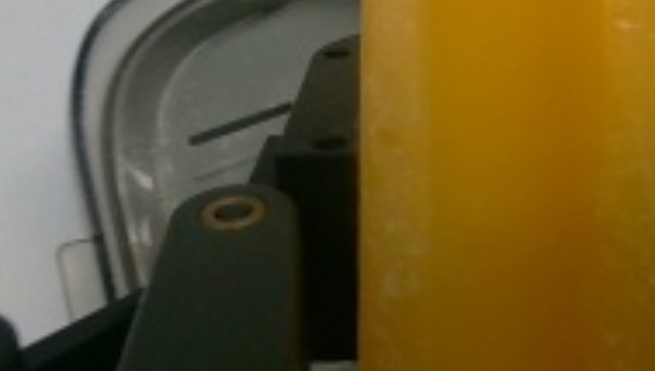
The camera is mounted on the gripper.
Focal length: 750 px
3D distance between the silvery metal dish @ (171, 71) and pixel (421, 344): 11.8 cm.
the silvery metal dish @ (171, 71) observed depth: 17.4 cm.
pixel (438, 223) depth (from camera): 7.2 cm.
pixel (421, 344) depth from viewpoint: 7.2 cm.
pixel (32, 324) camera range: 19.4 cm.
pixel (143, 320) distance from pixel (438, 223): 2.7 cm.
